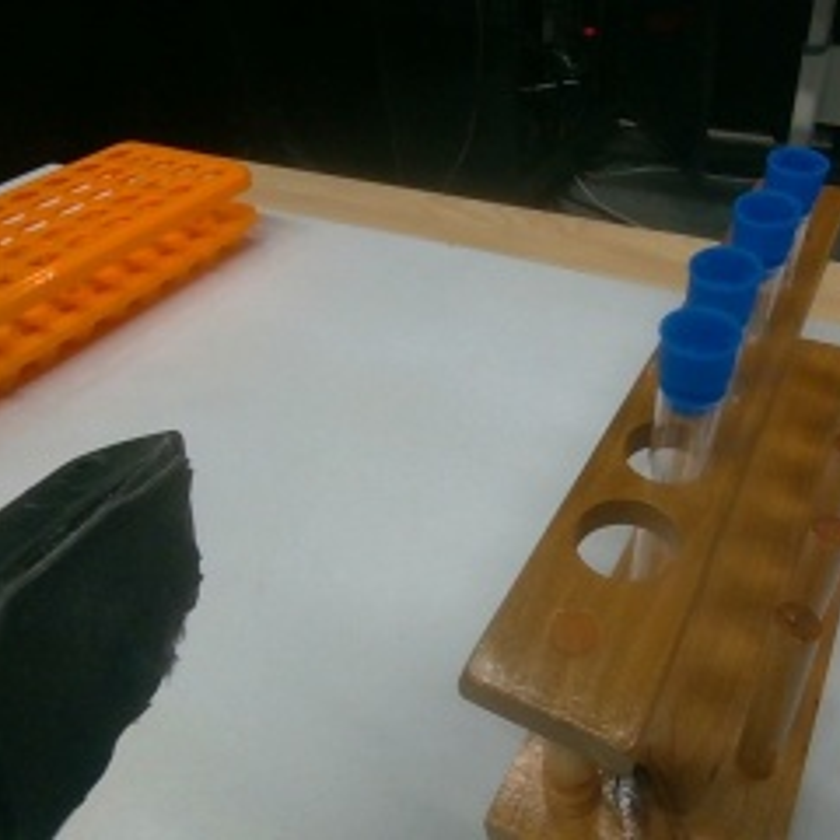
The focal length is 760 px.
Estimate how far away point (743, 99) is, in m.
1.990
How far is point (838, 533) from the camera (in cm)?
17.6
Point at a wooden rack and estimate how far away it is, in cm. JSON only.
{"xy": [652, 670], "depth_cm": 14.1}
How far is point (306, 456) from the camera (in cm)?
32.3
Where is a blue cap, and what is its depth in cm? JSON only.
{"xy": [701, 330], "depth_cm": 15.7}
